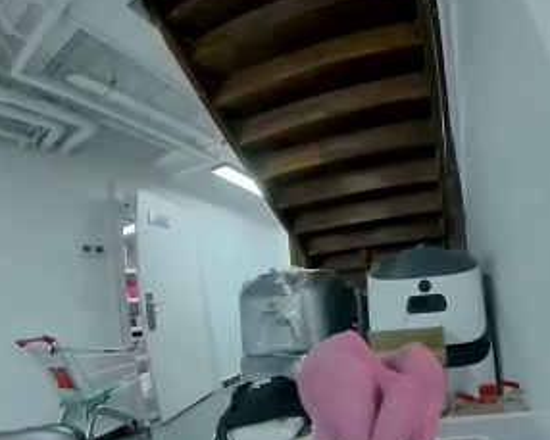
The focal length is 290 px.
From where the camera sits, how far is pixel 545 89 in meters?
0.434

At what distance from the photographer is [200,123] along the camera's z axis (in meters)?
2.694

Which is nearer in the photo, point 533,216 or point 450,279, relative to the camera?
point 533,216

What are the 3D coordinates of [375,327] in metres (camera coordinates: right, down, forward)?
(0.413, 0.449, 1.116)

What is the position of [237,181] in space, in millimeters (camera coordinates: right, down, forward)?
(-405, -415, 3351)

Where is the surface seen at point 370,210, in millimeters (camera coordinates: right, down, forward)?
(686, -90, 2101)

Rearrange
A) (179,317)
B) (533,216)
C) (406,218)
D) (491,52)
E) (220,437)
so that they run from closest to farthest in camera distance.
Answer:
(533,216)
(491,52)
(220,437)
(406,218)
(179,317)

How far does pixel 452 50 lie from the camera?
143.6 centimetres

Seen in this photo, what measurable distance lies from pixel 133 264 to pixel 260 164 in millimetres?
1414

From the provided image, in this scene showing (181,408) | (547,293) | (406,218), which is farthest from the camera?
(181,408)

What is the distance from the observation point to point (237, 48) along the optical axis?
1.580m

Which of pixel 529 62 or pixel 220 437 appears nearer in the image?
pixel 529 62

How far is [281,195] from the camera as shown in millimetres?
2241

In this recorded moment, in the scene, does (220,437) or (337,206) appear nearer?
(220,437)

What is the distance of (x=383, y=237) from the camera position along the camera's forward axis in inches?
87.13

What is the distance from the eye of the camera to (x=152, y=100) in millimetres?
2396

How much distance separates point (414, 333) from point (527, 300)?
0.441 m

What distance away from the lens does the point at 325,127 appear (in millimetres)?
1802

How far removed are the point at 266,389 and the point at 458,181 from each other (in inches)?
77.49

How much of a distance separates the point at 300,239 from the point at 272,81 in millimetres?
1290

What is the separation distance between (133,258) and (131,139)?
1.062 metres

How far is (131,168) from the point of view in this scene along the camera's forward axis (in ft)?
9.319

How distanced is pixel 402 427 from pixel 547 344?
0.743 metres
